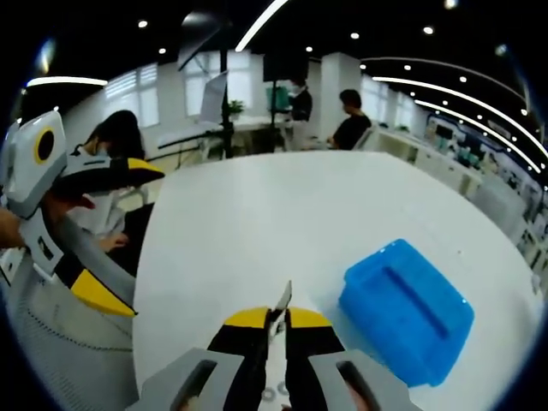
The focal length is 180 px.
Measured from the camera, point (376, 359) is 131 mm away.
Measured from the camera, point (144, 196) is 805 mm away.
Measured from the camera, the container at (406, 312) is 170 mm away.
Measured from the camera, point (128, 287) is 191 mm away.
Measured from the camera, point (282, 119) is 1991 mm away.
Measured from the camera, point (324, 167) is 590 mm away.
